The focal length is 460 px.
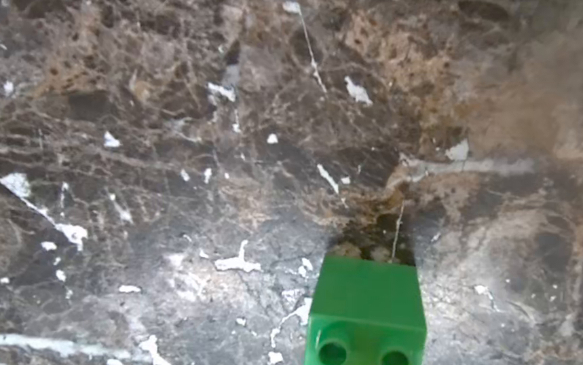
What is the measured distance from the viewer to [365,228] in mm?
149

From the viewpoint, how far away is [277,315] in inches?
6.40

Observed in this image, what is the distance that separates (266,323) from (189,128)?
67mm

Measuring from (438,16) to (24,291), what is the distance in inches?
6.52

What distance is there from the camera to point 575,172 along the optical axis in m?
0.132

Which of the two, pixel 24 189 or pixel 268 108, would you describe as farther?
pixel 24 189

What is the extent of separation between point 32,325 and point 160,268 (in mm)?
55

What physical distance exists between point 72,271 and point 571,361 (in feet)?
0.589

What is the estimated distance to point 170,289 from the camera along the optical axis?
168 millimetres

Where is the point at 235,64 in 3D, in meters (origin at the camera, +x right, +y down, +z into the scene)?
(-0.015, -0.032, 0.146)

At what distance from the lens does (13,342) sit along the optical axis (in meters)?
0.185

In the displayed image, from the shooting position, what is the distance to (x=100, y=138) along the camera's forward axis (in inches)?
6.27

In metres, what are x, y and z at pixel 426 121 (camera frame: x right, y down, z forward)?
(0.043, -0.017, 0.138)

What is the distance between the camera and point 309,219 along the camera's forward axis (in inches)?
5.99

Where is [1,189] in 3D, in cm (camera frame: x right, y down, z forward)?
(-9.4, 0.3, 17.0)

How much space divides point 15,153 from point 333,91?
0.105 meters

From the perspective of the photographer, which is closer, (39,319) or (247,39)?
(247,39)

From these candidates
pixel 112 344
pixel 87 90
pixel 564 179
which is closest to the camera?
pixel 564 179

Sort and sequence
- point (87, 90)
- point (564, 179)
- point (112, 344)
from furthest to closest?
point (112, 344) > point (87, 90) > point (564, 179)

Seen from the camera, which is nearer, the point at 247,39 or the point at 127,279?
the point at 247,39

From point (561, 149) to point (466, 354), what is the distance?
0.074m

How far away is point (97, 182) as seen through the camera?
0.535 ft

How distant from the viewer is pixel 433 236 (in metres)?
0.145
